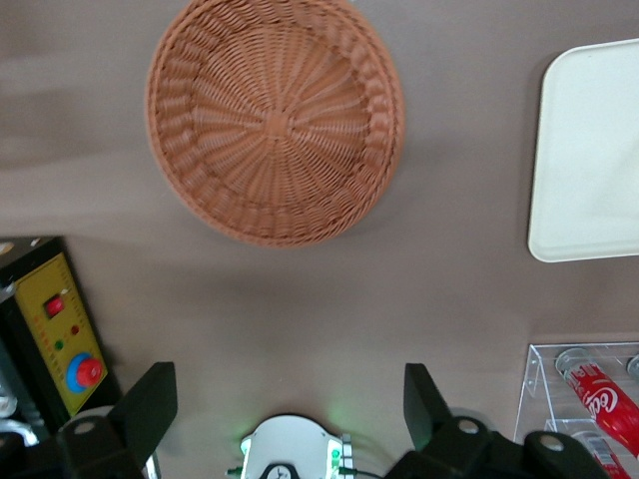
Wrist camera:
From where the picture was taken, the point at [554, 59] is about 43.5 cm away.
From where the picture was taken, the point at [33, 423] is about 55.9 cm away.
Between the point at [554, 59] and the point at [112, 337], the distance is 74.5 cm.
Between the point at [266, 111] and the point at [350, 334], the lens is nearest to the point at [266, 111].
The distance between the lens and the point at [446, 136] is 47.7 cm.
When the point at [110, 130] and the point at [112, 337] are compared by distance to the camera, the closer is the point at [110, 130].
